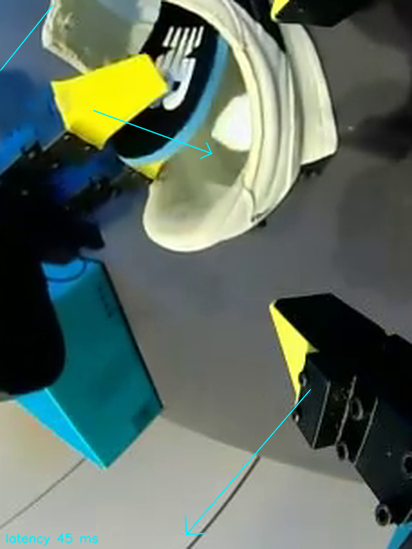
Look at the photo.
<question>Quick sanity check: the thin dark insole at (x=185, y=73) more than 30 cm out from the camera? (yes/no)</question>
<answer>no</answer>
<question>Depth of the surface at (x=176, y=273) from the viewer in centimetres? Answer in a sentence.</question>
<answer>I'd say 37.6 cm.</answer>
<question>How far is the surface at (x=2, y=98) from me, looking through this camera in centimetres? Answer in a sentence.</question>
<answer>It's roughly 36.0 cm from the lens.</answer>
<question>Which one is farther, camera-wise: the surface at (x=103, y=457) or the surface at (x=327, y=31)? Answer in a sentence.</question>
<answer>My answer is the surface at (x=103, y=457).</answer>
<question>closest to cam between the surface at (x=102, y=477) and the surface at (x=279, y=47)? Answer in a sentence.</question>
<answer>The closer one is the surface at (x=279, y=47).</answer>
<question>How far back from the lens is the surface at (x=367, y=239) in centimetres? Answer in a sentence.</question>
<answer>It's roughly 24.8 cm from the lens.</answer>
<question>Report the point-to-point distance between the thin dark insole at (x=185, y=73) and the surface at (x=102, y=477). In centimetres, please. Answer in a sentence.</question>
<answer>My estimate is 207.4 cm.</answer>
